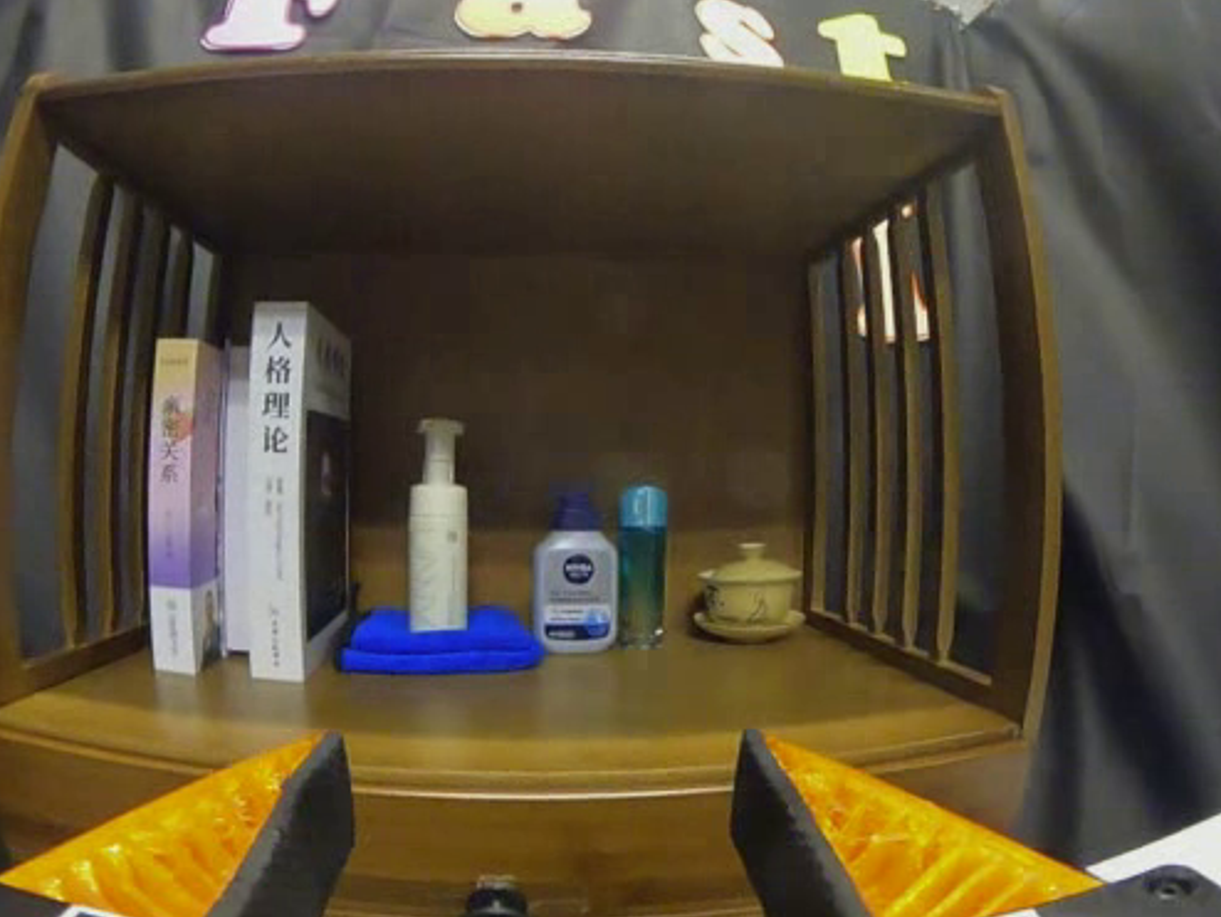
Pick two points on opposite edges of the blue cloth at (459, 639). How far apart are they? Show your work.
True span: about 12.5 cm
Edges: (346, 643), (534, 638)
Span in pixels = sqrt((534 - 346)^2 + (643 - 638)^2) = 188 px
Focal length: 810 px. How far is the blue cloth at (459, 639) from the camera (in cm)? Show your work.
Distance = focal length * true span / span in pixels = 810 * 12.5 / 188 = 53.9 cm
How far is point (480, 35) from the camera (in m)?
1.30
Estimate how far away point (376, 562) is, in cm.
67.2
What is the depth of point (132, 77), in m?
0.35
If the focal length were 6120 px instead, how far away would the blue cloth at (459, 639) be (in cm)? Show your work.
Distance = focal length * true span / span in pixels = 6120 * 12.5 / 188 = 406.9 cm
